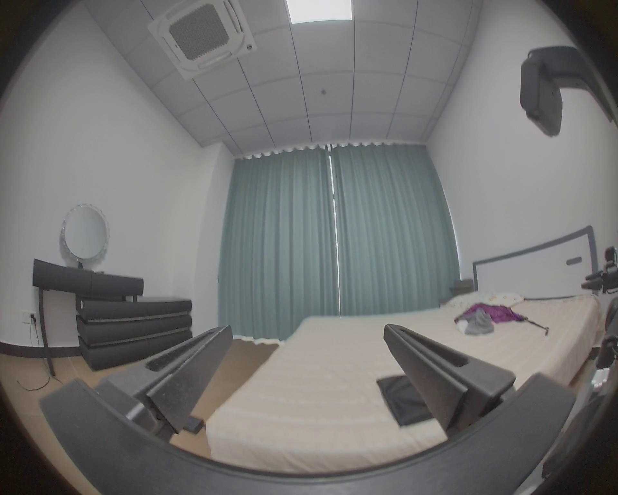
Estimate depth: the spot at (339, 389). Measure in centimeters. 40.5cm
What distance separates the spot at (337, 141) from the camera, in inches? 93.5in
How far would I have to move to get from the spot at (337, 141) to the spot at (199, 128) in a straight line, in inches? 84.3in
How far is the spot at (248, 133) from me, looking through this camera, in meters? 2.136m
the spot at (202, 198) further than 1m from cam Yep
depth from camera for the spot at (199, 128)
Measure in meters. 1.857m
